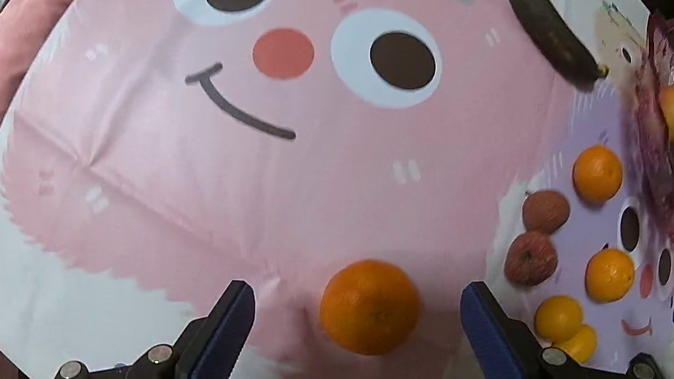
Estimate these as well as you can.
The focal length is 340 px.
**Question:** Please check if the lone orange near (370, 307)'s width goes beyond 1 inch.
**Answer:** yes

